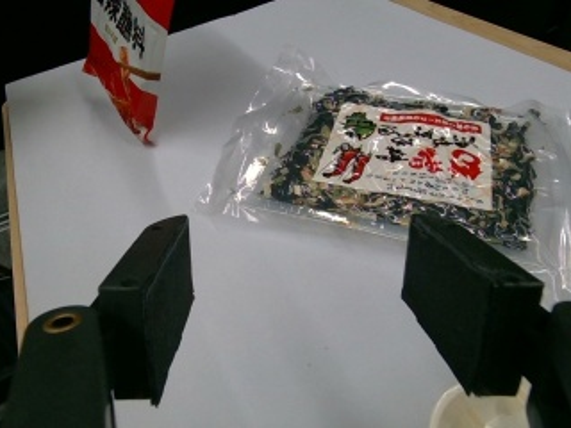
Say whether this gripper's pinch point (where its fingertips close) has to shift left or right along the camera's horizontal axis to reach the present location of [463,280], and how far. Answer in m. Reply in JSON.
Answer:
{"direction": "right", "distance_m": 0.032}

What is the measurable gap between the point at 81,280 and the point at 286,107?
0.723 feet

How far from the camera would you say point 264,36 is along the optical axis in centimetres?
49.4

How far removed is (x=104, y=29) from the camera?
36.5 centimetres

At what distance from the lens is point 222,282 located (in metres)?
0.25

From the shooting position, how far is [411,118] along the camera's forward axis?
321mm

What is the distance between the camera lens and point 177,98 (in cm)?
40.6

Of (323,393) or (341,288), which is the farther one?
(341,288)

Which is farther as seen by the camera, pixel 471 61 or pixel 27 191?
pixel 471 61

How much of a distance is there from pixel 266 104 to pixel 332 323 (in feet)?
0.70

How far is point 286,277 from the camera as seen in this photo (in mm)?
248

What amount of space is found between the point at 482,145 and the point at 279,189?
0.16 m

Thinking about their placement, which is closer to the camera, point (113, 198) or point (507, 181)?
point (507, 181)

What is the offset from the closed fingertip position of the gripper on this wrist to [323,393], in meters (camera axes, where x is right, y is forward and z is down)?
(0.017, 0.087, 0.085)

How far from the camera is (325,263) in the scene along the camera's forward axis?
9.97 inches

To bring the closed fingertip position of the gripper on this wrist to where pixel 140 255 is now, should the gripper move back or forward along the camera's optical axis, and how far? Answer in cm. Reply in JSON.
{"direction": "back", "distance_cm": 3.3}

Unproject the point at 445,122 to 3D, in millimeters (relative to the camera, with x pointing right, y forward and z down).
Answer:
(127, 316, -73)

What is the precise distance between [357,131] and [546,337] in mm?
266

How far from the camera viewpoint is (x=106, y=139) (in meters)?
0.37

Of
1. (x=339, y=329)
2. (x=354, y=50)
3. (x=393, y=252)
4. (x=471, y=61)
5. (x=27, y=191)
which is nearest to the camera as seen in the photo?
(x=339, y=329)

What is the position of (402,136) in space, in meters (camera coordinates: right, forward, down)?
(0.091, 0.307, -0.061)

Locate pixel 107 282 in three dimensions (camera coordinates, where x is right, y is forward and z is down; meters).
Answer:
(-0.033, 0.069, 0.013)

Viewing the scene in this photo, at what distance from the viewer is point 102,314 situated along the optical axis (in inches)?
2.67

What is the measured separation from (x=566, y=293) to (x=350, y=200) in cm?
13.4

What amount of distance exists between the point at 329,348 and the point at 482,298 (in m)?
0.15

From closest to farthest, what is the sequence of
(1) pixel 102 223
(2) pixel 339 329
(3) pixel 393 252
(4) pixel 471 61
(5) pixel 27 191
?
(2) pixel 339 329 < (3) pixel 393 252 < (1) pixel 102 223 < (5) pixel 27 191 < (4) pixel 471 61

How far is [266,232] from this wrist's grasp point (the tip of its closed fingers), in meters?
0.16
